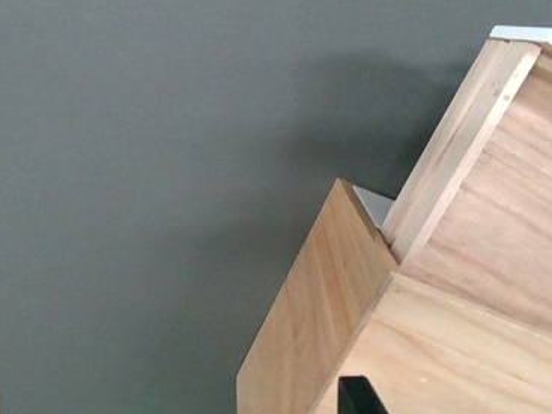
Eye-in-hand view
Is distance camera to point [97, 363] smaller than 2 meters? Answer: yep
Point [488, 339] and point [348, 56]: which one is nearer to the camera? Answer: point [488, 339]
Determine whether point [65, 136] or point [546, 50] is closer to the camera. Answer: point [546, 50]
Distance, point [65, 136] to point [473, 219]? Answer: about 0.373 meters
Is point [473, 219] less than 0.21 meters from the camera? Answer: nope
